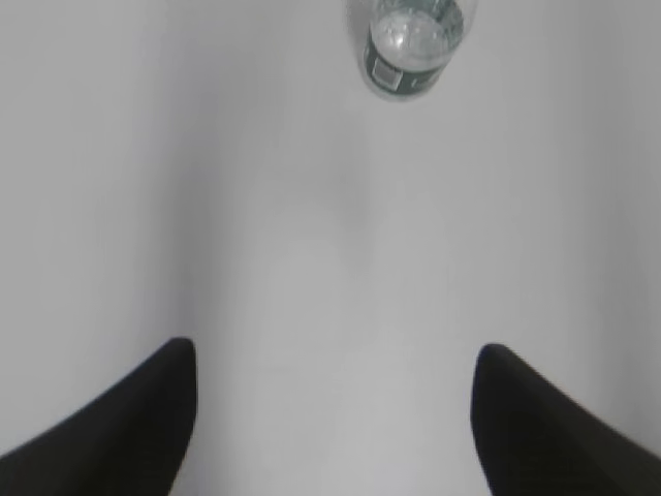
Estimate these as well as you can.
Looking at the gripper, is the bottle at (414, 38) off to its left or its right? right
To line the tool tip up with the bottle at (414, 38), do you move up or down in the image? up
What is the forward (approach-axis) distance from the jaw tips to the bottle at (414, 38) (millimeters)? Just the number. 262
